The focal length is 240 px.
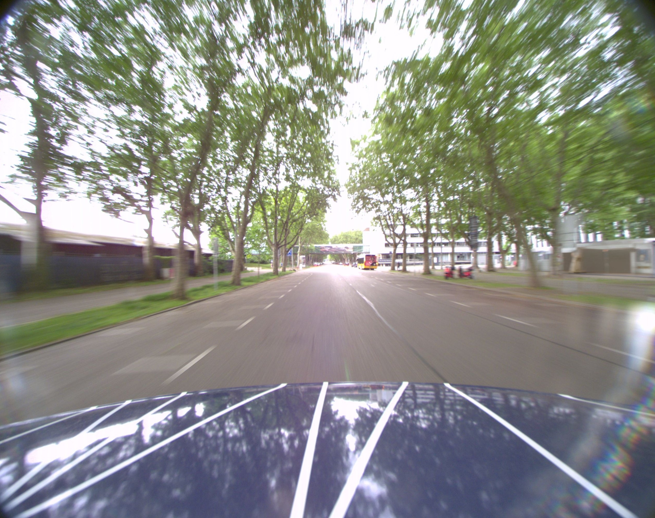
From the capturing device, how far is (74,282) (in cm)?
1429

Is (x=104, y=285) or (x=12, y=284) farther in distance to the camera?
(x=104, y=285)

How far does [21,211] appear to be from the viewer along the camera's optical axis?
11820 millimetres

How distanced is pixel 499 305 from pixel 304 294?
28.5ft

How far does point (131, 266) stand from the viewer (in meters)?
18.5

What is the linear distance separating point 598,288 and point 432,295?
945 centimetres

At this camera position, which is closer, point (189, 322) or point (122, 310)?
point (189, 322)

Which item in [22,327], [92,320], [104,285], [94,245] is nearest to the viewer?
[22,327]

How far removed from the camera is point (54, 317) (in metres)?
7.93

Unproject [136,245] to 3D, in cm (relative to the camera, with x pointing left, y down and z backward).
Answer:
(2029, -147, -2499)

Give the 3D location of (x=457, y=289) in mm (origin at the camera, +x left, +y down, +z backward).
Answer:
(-8273, 1933, -14976)

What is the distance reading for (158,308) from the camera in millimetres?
10128

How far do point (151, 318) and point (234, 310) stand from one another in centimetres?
300

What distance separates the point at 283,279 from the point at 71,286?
54.6 feet

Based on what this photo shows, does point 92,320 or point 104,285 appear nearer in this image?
point 92,320

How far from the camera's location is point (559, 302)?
9.96 meters

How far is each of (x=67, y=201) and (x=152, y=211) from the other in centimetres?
767

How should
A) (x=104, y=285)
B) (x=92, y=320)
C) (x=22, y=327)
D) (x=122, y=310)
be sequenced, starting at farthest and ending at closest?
1. (x=104, y=285)
2. (x=122, y=310)
3. (x=92, y=320)
4. (x=22, y=327)

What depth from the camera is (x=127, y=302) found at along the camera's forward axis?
419 inches

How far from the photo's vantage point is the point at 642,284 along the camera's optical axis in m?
13.6

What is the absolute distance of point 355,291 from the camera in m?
13.7

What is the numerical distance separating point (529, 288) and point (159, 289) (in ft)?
75.8

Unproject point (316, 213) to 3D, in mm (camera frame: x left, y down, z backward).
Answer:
(1791, -7196, -37472)
